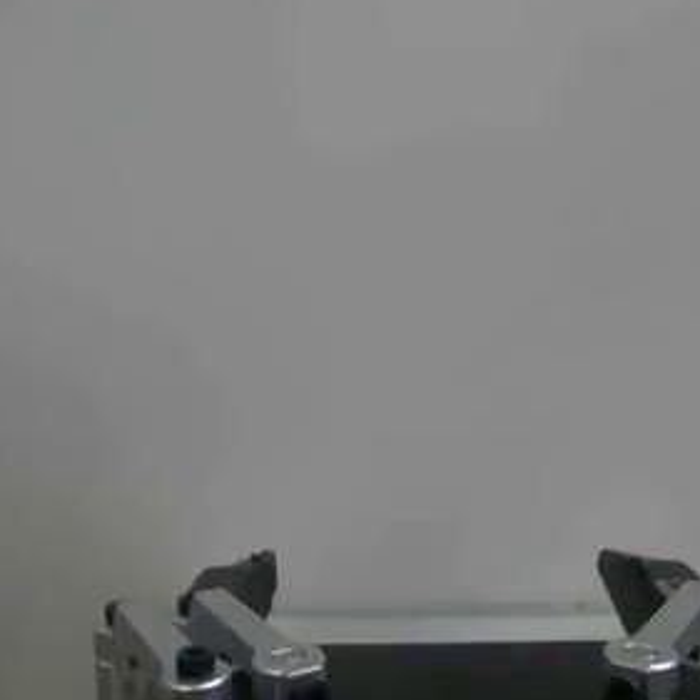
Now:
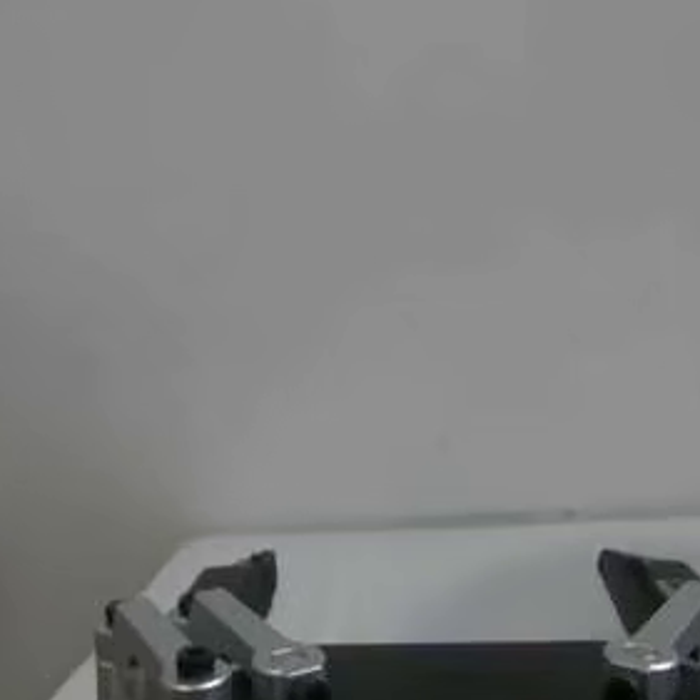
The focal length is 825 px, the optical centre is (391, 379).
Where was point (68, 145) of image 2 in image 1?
[87, 219]
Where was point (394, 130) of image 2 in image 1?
[412, 214]
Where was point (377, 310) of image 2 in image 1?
[390, 391]
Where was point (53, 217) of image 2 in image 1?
[69, 289]
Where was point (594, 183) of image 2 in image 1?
[611, 271]
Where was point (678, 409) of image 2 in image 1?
[694, 500]
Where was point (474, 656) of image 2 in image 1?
on the gripper
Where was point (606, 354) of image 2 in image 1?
[621, 443]
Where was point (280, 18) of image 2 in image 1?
[302, 102]
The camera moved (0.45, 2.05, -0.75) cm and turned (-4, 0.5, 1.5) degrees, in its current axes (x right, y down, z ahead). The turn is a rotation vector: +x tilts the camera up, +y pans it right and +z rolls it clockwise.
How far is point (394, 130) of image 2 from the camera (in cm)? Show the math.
In image 1: (412, 214)
Lens distortion: small
With the camera's turn undone = (412, 214) rotated by (4, -0.5, -1.5) degrees = (400, 153)
Disparity in y = 153 - 130 = 23 px
Pixels from centre = 153 - 379 = -226 px
Depth = (focal length × move down - pixels from centre × move ahead) / disparity = (825 × 2.05 - (-226) × (-0.75)) / 23 = (1691.25 - 169.5) / 23 = 1521.75 / 23 = 66.2 cm
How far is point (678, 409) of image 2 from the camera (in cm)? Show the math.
In image 1: (694, 500)
Lens distortion: small
With the camera's turn undone = (694, 500) rotated by (4, -0.5, -1.5) degrees = (686, 434)
Disparity in y = 434 - 409 = 25 px
Pixels from centre = 434 - 379 = 55 px
Depth = (focal length × move down - pixels from centre × move ahead) / disparity = (825 × 2.05 - 55 × (-0.75)) / 25 = (1691.25 - (-41.25)) / 25 = 1732.5 / 25 = 69.3 cm
